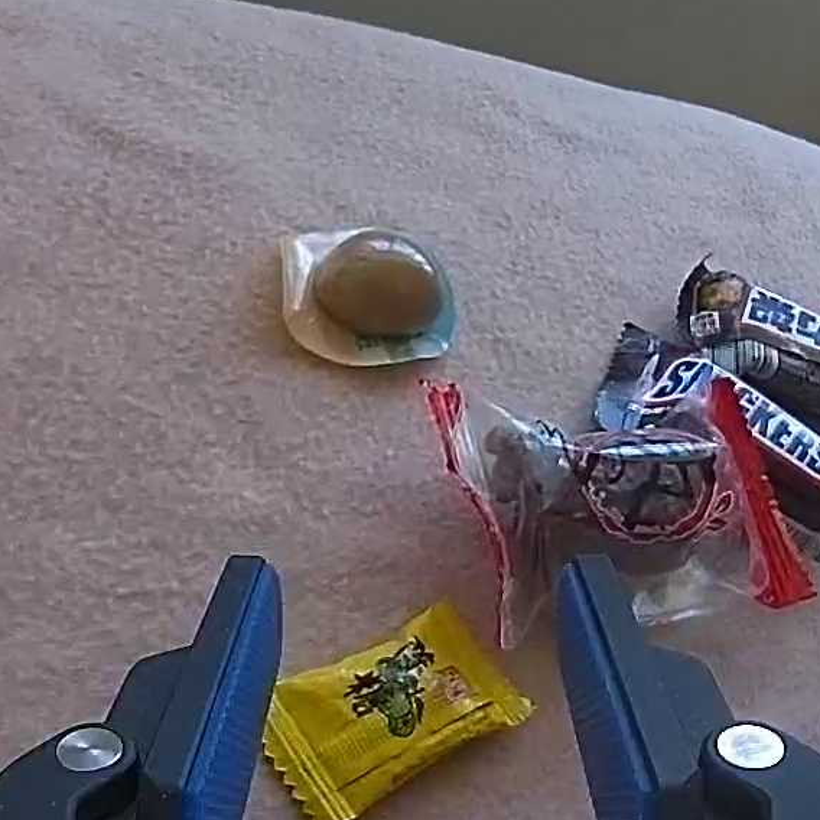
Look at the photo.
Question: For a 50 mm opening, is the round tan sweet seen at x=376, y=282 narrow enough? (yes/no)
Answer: Yes.

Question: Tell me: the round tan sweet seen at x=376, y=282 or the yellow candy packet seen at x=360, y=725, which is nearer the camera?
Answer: yellow candy packet

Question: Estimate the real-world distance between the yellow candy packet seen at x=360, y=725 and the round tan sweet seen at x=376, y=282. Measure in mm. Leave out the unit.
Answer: 94

